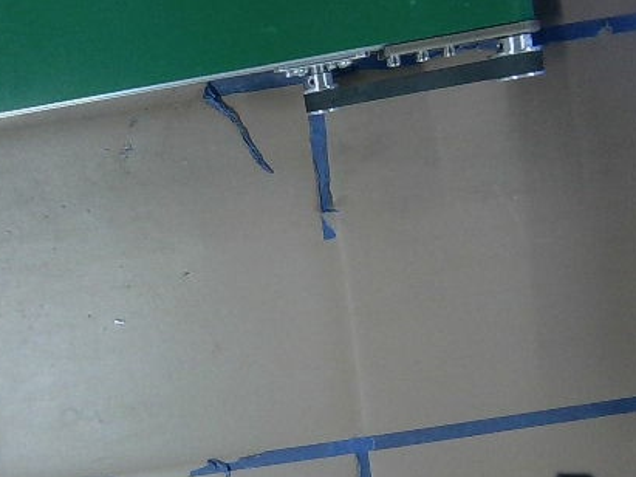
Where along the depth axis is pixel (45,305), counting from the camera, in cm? roughly 44.5 centimeters
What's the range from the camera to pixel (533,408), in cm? roughly 47.7 centimeters
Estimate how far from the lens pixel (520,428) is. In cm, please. roughly 47.9 centimeters
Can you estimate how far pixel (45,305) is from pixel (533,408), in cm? roughly 32.0 centimeters
